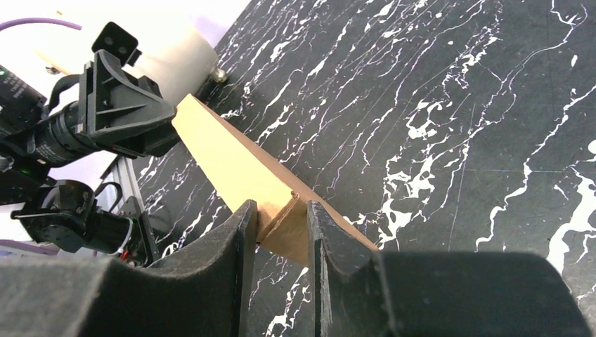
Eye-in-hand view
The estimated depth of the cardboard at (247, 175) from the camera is 6.8 inches.
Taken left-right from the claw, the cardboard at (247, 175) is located 0.8 inches left.
